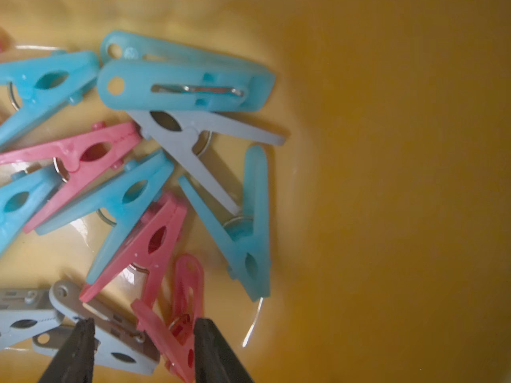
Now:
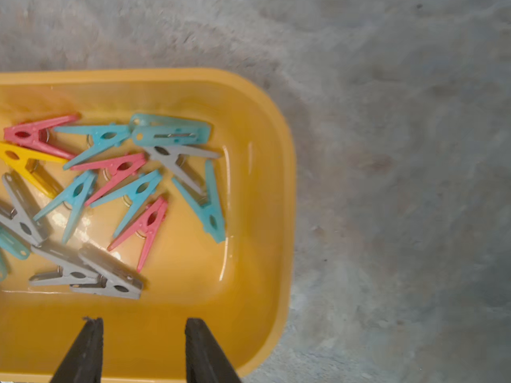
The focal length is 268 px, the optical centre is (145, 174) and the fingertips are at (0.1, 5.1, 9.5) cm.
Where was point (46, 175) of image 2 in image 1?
out of view
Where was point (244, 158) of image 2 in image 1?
[328, 148]
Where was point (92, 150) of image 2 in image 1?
[23, 116]
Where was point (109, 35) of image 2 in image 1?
out of view
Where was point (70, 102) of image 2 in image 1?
out of view
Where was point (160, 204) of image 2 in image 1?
[171, 212]
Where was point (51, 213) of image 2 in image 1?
out of view
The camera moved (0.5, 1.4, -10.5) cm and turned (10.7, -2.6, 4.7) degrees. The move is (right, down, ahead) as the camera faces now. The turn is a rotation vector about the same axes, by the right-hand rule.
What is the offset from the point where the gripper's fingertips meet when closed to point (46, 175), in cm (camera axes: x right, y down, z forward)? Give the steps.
Same point in image 1: out of view, so can't triangulate
Depth by eye ≈ 21.5 cm
Right of the camera = (x − centre x) × depth ÷ focal length = (46 − 145) × 21.5 ÷ 268 = -7.9 cm
Down from the camera = (y − centre y) × depth ÷ focal length = (175 − 174) × 21.5 ÷ 268 = 0.1 cm
Offset = (right, down, depth) − fingertips = (-7.9, 0.1, 21.5) − (0.1, 5.1, 9.5) = (-8.0, -5.0, 12.0) cm
Would the fingertips close on that exact spot? no
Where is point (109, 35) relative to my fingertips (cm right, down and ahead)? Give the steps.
Same point in image 1: out of view, so can't triangulate
Depth by eye ≈ 20.8 cm
Right of the camera ≈ -2.8 cm
Down from the camera ≈ -10.1 cm
Offset = (right, down, depth) − fingertips = (-2.8, -10.1, 20.8) − (0.1, 5.1, 9.5) = (-2.9, -15.2, 11.3) cm
Would the fingertips close on that exact spot? no
